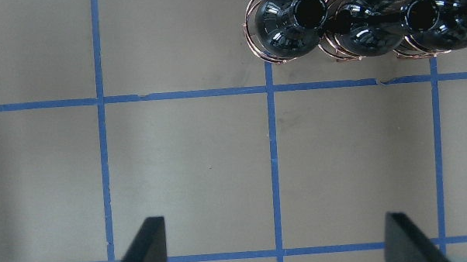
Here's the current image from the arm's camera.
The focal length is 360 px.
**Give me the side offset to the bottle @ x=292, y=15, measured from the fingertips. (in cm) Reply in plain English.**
Taken left-right from the claw, the bottle @ x=292, y=15 is located 2.2 cm to the right.

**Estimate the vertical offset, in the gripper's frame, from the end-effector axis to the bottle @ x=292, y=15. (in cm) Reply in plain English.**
Aligning the fingers with the bottle @ x=292, y=15, as seen in the wrist camera, takes a vertical move of 10.4 cm up.

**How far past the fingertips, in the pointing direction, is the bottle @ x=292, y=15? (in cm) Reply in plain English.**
To be level with the bottle @ x=292, y=15, the gripper must still advance 11.7 cm.

